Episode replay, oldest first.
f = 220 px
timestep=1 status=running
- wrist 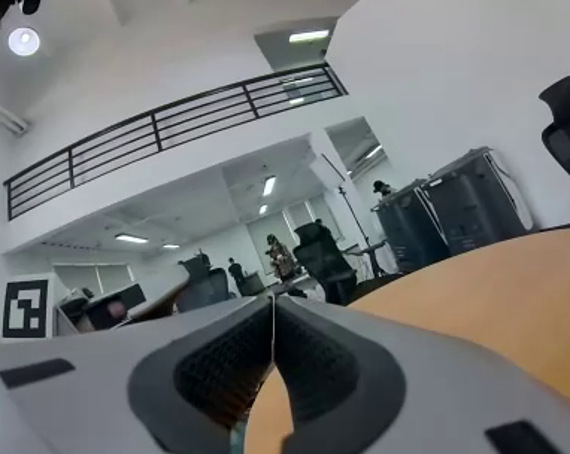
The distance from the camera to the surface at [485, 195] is 146 cm.
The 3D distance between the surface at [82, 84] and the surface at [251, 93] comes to 319 cm.
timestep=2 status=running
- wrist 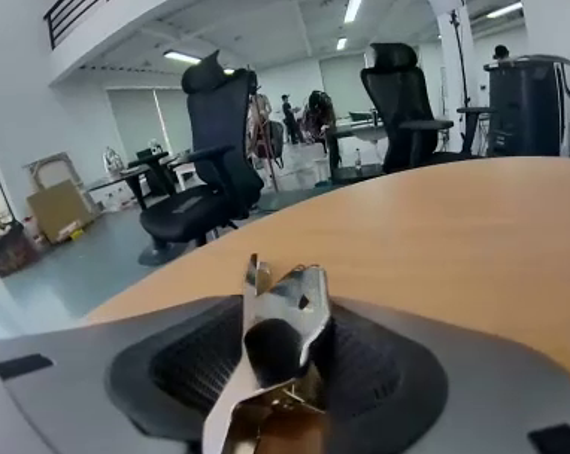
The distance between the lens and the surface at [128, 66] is 311 cm.
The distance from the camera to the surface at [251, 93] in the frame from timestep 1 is 322 cm.
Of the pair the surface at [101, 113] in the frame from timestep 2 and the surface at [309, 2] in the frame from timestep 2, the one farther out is the surface at [101, 113] in the frame from timestep 2.
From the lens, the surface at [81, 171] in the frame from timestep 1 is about 260 cm away.
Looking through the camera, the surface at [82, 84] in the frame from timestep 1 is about 264 cm away.
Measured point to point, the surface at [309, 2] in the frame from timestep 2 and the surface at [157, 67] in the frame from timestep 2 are 345 cm apart.
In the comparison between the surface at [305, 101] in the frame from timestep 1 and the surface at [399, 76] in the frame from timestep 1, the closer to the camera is the surface at [399, 76] in the frame from timestep 1.
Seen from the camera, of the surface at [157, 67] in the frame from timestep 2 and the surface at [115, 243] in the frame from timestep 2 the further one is the surface at [157, 67] in the frame from timestep 2.
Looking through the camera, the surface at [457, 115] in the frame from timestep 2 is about 175 cm away.
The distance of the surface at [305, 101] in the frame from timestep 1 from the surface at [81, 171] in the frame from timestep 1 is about 380 cm.
